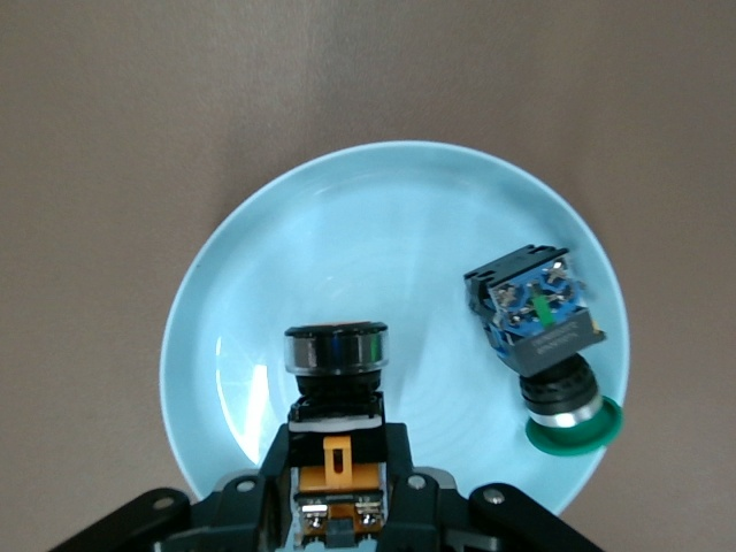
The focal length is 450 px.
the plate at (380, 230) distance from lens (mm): 179
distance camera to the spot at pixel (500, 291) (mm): 164
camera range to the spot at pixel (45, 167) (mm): 164
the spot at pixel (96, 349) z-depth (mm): 179
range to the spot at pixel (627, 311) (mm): 200
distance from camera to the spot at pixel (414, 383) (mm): 193
